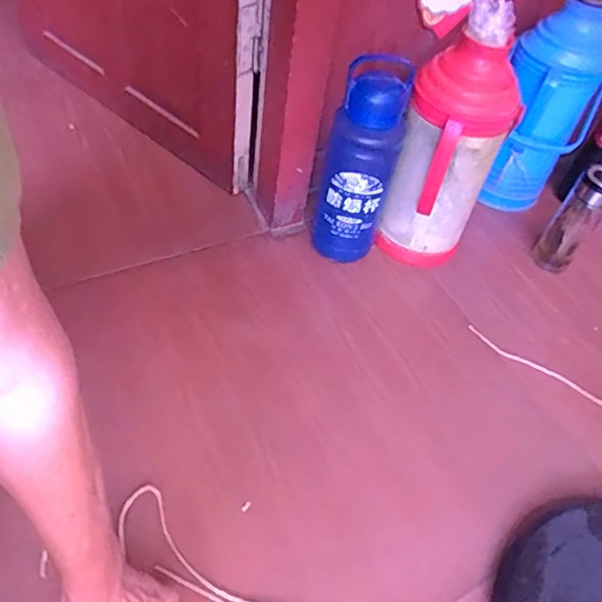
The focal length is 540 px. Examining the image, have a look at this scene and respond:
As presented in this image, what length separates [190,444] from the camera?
0.66m

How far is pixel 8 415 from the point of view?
0.31 m

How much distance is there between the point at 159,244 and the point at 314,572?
1.782ft

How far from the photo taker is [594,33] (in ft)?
2.38

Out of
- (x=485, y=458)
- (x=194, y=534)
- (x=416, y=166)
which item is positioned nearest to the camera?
(x=194, y=534)

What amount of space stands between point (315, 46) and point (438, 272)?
0.40 m

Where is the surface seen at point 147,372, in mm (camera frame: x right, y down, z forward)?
(-203, 94, 711)

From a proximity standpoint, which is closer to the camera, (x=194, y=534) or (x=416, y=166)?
(x=194, y=534)

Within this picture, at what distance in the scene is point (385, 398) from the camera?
747 mm

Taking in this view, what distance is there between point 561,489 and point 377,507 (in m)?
0.23

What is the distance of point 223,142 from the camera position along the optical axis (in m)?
0.89

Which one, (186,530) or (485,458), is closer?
(186,530)

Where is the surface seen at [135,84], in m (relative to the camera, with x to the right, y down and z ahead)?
(-0.294, -0.386, 0.945)

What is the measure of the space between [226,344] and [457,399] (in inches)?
13.22

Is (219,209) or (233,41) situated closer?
(233,41)

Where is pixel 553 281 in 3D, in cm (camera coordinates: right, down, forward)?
(43.2, -3.3, 90.8)

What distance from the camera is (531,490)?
0.66 m

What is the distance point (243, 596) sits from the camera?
57.3 cm

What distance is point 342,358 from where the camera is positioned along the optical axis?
778mm

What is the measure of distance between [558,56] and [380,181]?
0.36 meters

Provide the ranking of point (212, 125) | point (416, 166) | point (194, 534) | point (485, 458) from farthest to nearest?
1. point (212, 125)
2. point (416, 166)
3. point (485, 458)
4. point (194, 534)

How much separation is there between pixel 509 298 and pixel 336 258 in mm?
291

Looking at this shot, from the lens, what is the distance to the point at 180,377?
2.362 feet
